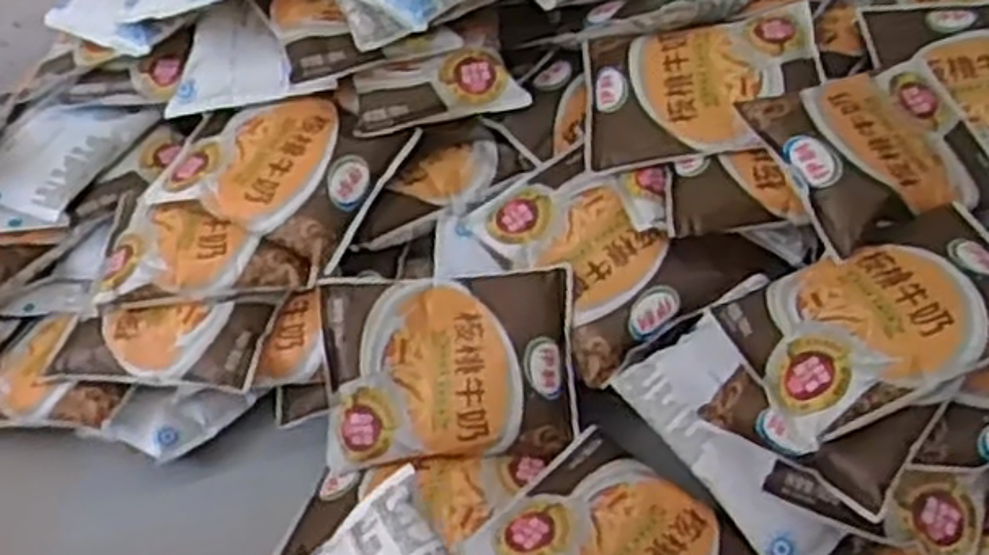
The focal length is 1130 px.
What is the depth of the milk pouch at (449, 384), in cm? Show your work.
Opposite edges: (326, 371), (573, 371)
Physical span ≈ 12.6 cm
Apparent span = 573 - 326 = 247 px
Depth = focal length × physical span / apparent span = 1130 × 12.6 / 247 = 57.6 cm
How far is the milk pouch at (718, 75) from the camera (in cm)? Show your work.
Opposite edges: (586, 120), (823, 75)
Physical span ≈ 13.3 cm
Apparent span = √((823 - 586)² + (120 - 75)²) = 241 px
Depth = focal length × physical span / apparent span = 1130 × 13.3 / 241 = 62.4 cm
